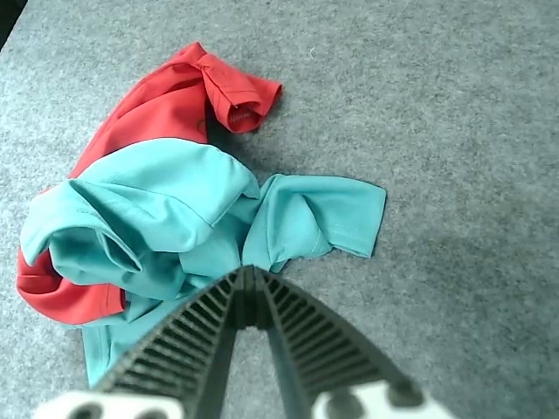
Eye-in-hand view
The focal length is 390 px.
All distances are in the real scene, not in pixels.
Prompt: How long would a straight line from pixel <169, 387> to pixel <473, 71> be?
Response: 344 mm

Prompt: Let me know whether pixel <115, 279> is farther from the camera than 580 mm. Answer yes or no.
Response: no

Prompt: Which one is more distant from the lens: pixel <293, 70> or pixel <169, 387>?
Response: pixel <293, 70>

